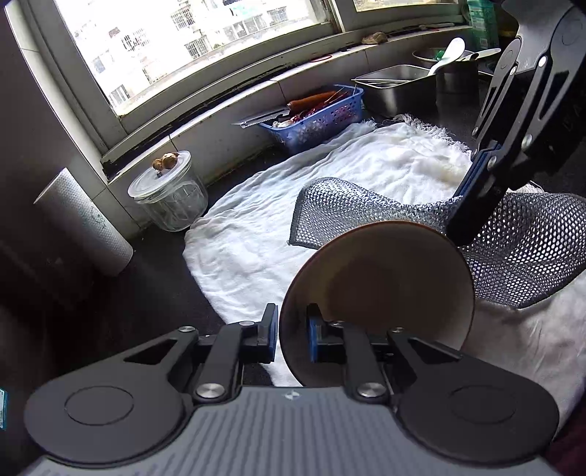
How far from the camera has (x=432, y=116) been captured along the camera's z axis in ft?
1.162

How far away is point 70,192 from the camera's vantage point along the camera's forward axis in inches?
10.63

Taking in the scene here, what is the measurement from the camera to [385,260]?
12.5 cm

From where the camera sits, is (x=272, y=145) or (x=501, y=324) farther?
(x=272, y=145)

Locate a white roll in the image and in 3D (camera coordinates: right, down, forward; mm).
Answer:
[84, 223], at (-280, -28, 295)

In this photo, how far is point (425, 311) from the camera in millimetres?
128

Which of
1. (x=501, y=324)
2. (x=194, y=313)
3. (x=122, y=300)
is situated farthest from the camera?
(x=122, y=300)

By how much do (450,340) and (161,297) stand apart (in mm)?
286

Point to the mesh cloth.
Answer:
(531, 253)

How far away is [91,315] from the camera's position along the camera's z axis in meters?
0.310

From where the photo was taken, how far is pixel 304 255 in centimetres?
25.7

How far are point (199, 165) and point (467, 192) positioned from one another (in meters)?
0.390

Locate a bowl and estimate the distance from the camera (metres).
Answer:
(381, 300), 0.134 metres

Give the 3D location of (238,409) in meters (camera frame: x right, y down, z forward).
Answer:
(-0.012, 0.036, 0.052)

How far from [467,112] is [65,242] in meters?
0.654

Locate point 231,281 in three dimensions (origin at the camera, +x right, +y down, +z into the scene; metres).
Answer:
(-0.059, 0.036, 0.266)

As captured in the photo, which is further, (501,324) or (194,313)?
(194,313)

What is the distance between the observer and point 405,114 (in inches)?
14.21

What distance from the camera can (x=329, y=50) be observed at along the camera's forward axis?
43.5 cm

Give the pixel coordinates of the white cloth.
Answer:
(256, 253)

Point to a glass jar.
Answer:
(169, 198)

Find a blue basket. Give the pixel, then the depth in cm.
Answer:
(315, 117), 34.6 cm

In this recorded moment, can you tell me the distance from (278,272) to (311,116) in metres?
0.220
